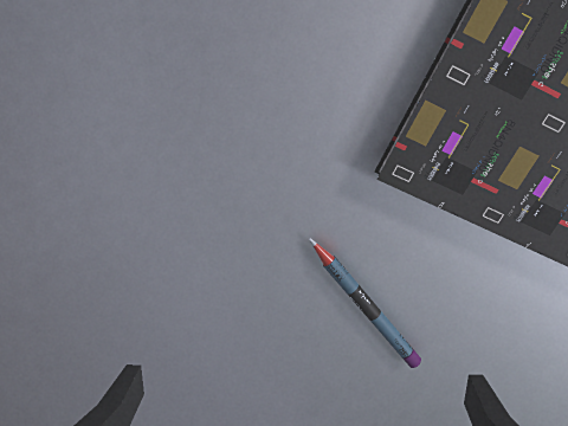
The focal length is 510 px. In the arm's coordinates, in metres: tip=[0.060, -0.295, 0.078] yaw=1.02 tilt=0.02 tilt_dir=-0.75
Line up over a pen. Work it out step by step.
Pen: pixel (367, 305)
Where the gripper would land: (309, 221)
Error right in the image ≈ 0.034 m
Error up in the image ≈ -0.046 m
Image right, in the arm's axes = (cos(yaw), sin(yaw)) = (cos(1.02), sin(1.02)) = (0.523, 0.852)
Image up, in the arm's axes = (-sin(yaw), cos(yaw)) = (-0.852, 0.523)
Move = error right × image right + error up × image up = 0.034 × (0.523, 0.852) + (-0.046) × (-0.852, 0.523) = (0.057, 0.005) m
Target = tip + move = (0.060, -0.295) + (0.057, 0.005) = (0.117, -0.290) m
Length of the move = √(0.057² + 0.005²) = 0.057 m
Lined up before the move (within 0.02 m)? 0.057 ≥ 0.02, so no
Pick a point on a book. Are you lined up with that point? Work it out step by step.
Book: pixel (550, 131)
Where the gripper would land: (309, 221)
Error right in the image ≈ 0.113 m
Error up in the image ≈ 0.057 m
Image right, in the arm's axes = (cos(yaw), sin(yaw)) = (cos(1.02), sin(1.02)) = (0.523, 0.852)
Image up, in the arm's axes = (-sin(yaw), cos(yaw)) = (-0.852, 0.523)
Move = error right × image right + error up × image up = 0.113 × (0.523, 0.852) + 0.057 × (-0.852, 0.523) = (0.011, 0.126) m
Target = tip + move = (0.060, -0.295) + (0.011, 0.126) = (0.071, -0.169) m
Length of the move = √(0.011² + 0.126²) = 0.126 m
Lined up (within 0.02 m)? 0.126 ≥ 0.02, so no
